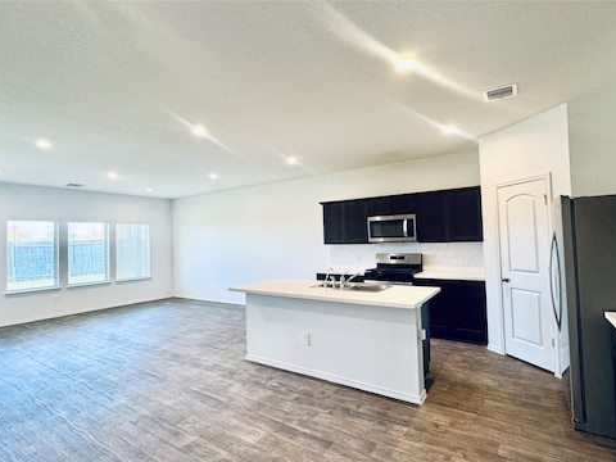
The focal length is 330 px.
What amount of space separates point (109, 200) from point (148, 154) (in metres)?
4.00

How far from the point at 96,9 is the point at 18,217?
637cm

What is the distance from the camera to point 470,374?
142 inches

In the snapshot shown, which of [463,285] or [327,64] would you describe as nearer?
[327,64]

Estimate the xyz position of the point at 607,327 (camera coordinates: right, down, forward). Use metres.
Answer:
(2.09, 0.68, 2.51)

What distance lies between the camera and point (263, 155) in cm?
479

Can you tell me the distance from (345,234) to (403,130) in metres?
2.32

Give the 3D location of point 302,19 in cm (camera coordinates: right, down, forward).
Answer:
(-4, -119, 187)

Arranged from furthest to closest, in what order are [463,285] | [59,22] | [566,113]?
[463,285] → [566,113] → [59,22]

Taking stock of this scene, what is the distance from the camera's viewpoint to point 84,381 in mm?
3376

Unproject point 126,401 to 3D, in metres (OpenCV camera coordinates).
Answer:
(-1.70, 1.59, 2.97)

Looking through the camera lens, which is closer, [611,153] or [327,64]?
[327,64]

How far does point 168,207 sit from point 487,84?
8052mm

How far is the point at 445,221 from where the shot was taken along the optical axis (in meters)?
4.99

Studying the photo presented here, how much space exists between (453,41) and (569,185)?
2.12 metres

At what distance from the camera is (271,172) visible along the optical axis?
6026 millimetres

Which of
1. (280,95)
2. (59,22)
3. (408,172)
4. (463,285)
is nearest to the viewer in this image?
(59,22)

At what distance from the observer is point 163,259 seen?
8.66m

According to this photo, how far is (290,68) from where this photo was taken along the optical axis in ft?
7.81

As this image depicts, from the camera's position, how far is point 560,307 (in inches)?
110

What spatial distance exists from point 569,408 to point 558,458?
74 centimetres

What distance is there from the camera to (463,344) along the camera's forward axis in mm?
4576

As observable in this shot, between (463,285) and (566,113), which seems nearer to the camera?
(566,113)
